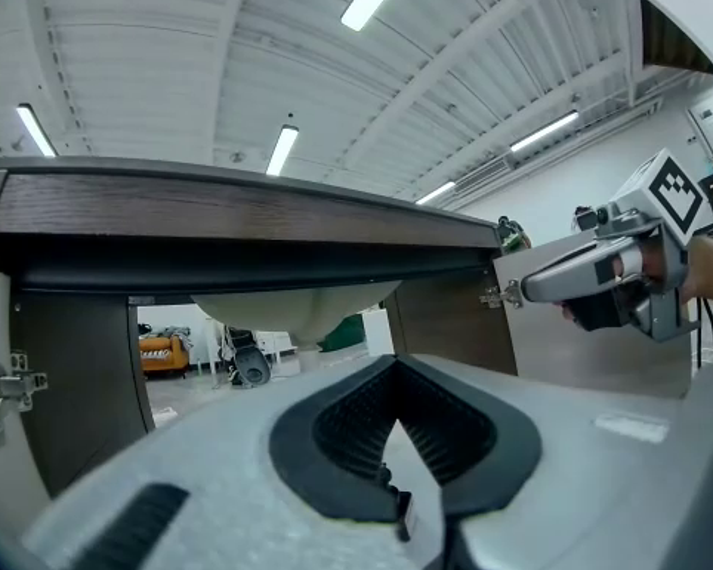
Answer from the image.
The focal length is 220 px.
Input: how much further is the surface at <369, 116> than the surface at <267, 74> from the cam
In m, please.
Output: 0.8 meters
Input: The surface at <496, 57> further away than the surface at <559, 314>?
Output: yes
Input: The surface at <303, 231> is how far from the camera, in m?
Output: 0.2 meters
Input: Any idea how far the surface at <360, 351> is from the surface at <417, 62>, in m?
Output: 3.7 meters
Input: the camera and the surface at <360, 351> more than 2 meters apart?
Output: yes
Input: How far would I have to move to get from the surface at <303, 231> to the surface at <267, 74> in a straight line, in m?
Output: 2.6 meters
